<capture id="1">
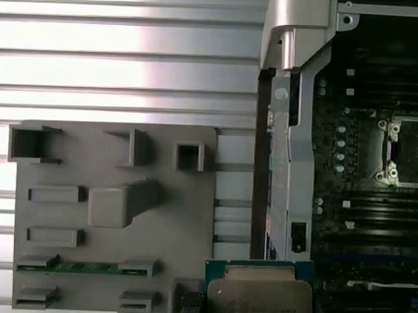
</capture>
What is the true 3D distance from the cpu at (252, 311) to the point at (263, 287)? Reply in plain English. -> roughly 1.0 cm
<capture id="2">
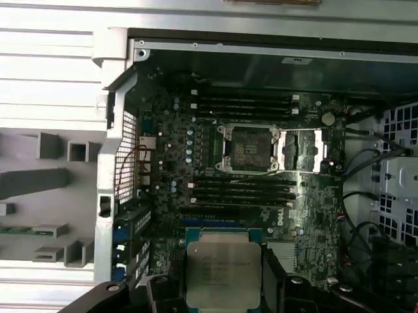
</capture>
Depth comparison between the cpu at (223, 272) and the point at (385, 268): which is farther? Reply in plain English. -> My answer is the point at (385, 268).
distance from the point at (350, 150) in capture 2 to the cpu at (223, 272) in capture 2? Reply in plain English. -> Around 34.3 cm, point to point.
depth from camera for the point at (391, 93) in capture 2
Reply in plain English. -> Roughly 37.3 cm from the viewpoint.
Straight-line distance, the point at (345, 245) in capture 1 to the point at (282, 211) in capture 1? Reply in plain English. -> Just about 15.8 cm.
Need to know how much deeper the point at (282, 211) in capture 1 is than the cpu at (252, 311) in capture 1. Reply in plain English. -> My estimate is 11.6 cm.
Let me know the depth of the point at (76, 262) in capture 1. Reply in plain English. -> Around 40.9 cm.
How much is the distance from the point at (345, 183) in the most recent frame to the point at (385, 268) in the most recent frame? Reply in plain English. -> Just about 12.9 cm.
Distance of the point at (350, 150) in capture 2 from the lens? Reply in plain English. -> That's 40.3 cm.
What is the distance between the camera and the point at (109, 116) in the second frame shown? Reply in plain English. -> Estimated at 25.5 cm.
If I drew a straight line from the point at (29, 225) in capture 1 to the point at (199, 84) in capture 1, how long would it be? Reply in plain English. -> The distance is about 24.3 cm.
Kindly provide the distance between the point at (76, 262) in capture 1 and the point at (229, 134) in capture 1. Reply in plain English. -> Best guess: 21.8 cm.
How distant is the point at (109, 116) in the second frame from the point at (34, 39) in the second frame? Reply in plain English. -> I get 28.0 cm.
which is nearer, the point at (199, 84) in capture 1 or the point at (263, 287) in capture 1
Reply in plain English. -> The point at (263, 287) in capture 1 is in front.
